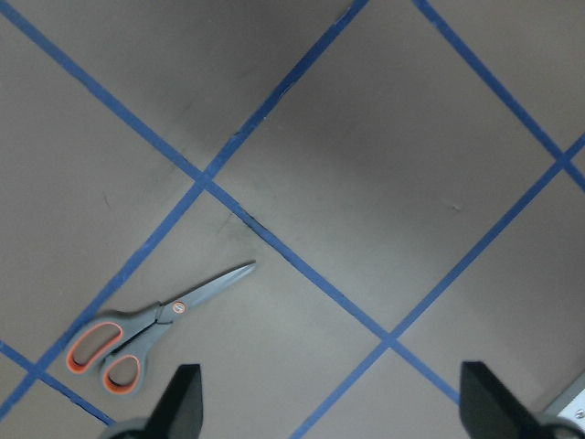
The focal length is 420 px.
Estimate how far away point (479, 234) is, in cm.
41.0
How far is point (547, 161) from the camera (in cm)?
40.1
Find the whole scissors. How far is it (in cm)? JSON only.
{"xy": [131, 334], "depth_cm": 39.1}
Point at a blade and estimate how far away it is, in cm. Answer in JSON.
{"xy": [194, 297], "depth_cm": 39.7}
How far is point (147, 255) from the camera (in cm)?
38.8
